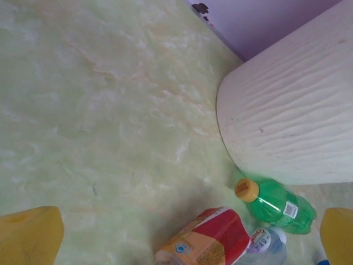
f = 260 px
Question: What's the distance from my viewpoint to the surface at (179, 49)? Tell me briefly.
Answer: Somewhere near 0.397 metres.

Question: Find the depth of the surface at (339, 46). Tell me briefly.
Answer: The depth is 0.264 metres.

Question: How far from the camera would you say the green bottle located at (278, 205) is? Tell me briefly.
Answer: Somewhere near 0.358 metres.

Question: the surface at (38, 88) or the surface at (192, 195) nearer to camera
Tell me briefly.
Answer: The surface at (38, 88) is closer to the camera.

